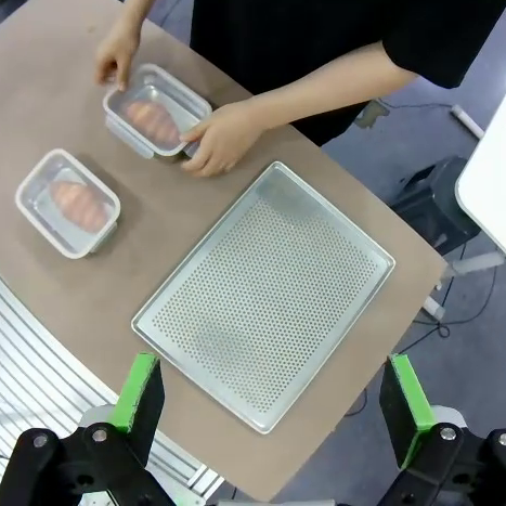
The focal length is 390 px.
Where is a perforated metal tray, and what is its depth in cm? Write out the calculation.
Location: (263, 299)
Edges: (195, 382), (338, 210)
Apparent size = sqrt((338 - 195)^2 + (382 - 210)^2) = 224 px
True size: about 40.7 cm
Depth = focal length * true size / apparent size = 390 * 40.7 / 224 = 70.9 cm
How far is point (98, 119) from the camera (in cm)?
69.9
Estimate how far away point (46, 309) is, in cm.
62.6
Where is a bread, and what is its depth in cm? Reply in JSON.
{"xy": [78, 202], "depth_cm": 62.3}
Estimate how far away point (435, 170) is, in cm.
136.9
